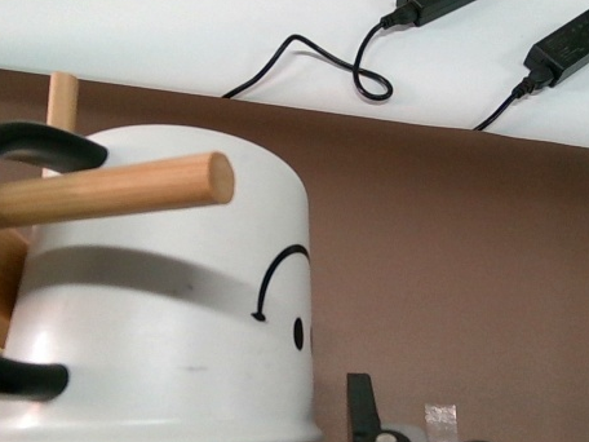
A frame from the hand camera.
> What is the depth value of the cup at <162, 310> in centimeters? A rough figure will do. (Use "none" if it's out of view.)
12 centimetres
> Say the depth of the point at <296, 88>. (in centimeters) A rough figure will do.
54 centimetres
